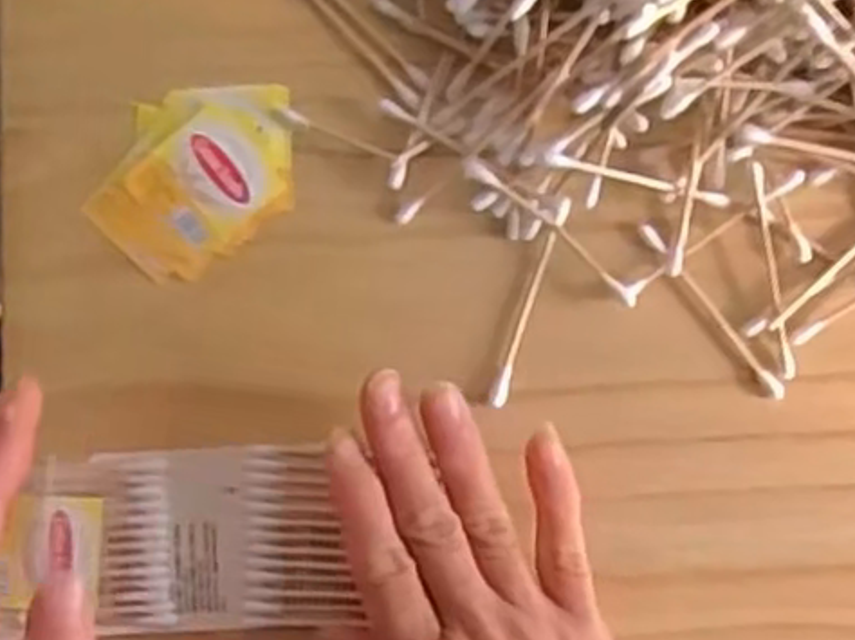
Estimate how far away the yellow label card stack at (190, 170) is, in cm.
40.7
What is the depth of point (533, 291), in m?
0.393
